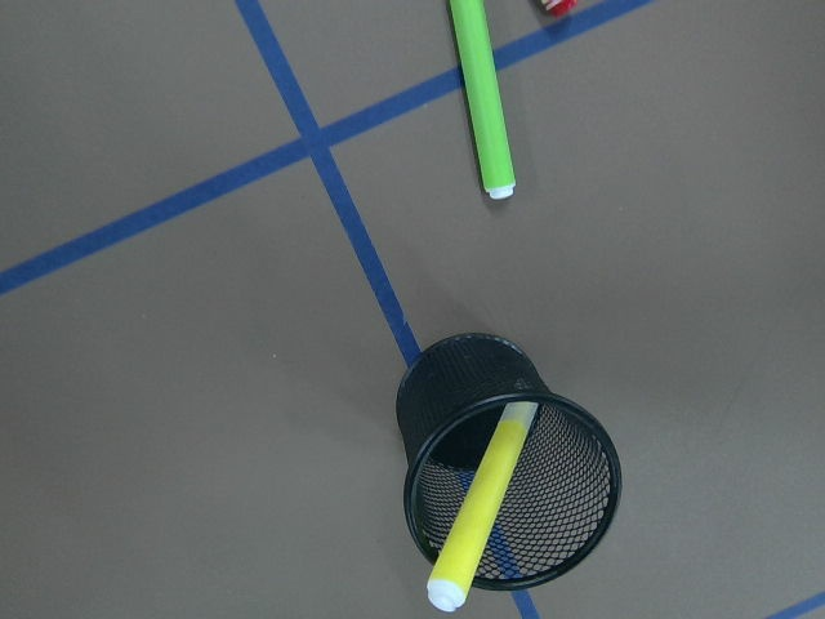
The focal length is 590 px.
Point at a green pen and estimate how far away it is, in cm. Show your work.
Pixel: (496, 181)
Edges: (468, 100), (499, 95)
Size in pixels = √((499 − 468)² + (100 − 95)²) = 31 px
True size ≈ 1.5 cm
Distance from the camera = focal length × true size / size in pixels = 590 × 1.5 / 31 = 28.5 cm
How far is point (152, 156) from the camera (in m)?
0.289
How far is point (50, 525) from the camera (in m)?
0.330
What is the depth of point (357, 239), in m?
0.309
